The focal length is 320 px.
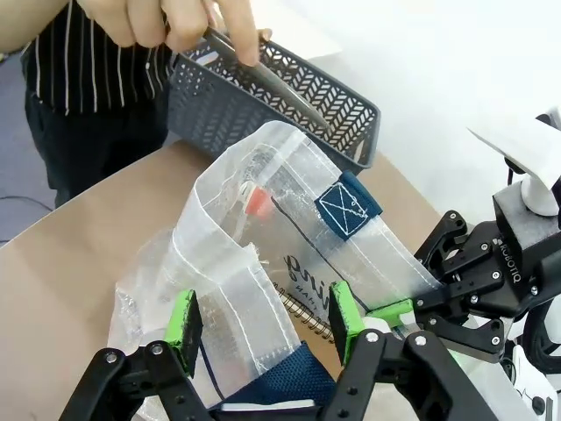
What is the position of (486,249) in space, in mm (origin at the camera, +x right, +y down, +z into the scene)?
(137, 16, 188)

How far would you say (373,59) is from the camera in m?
1.203

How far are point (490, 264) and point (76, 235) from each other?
0.418 m

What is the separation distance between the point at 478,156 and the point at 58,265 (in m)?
1.457

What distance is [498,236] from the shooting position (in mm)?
191

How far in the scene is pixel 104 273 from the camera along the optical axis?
0.324m

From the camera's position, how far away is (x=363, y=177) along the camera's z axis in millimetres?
694

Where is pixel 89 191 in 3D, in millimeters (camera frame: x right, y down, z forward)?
(-259, -46, 360)

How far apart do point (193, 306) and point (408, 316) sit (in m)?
0.138

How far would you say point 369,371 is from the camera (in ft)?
0.284

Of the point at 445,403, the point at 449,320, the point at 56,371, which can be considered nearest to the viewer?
the point at 445,403

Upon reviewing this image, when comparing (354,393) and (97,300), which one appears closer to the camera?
(354,393)

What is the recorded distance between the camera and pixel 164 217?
403 millimetres

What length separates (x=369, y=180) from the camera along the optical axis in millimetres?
701

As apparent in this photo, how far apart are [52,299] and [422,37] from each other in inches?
55.05

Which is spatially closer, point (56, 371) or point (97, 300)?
point (56, 371)

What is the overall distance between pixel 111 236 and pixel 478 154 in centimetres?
138.1

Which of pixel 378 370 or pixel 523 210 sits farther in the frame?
pixel 523 210

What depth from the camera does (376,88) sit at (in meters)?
1.274

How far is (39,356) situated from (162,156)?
330mm

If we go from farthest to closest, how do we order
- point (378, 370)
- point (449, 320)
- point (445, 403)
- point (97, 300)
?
point (97, 300) > point (449, 320) > point (378, 370) > point (445, 403)

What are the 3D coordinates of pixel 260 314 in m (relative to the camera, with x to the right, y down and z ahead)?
(-0.012, 0.040, 0.140)

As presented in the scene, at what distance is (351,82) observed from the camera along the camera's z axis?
4.334ft
